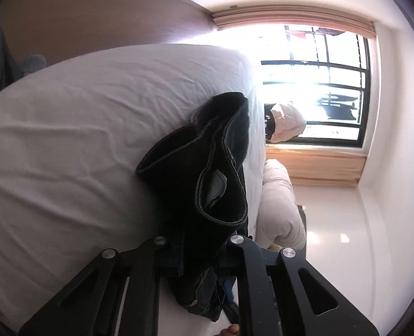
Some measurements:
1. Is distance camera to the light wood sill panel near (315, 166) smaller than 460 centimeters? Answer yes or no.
Yes
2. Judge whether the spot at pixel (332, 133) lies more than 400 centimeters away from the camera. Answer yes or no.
No
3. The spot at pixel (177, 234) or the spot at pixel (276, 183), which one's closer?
spot at pixel (177, 234)
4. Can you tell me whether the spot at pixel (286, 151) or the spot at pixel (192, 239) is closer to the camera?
spot at pixel (192, 239)
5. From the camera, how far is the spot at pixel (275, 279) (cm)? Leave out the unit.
6
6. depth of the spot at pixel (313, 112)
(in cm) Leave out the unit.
258
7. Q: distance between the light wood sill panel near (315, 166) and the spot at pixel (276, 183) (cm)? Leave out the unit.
187
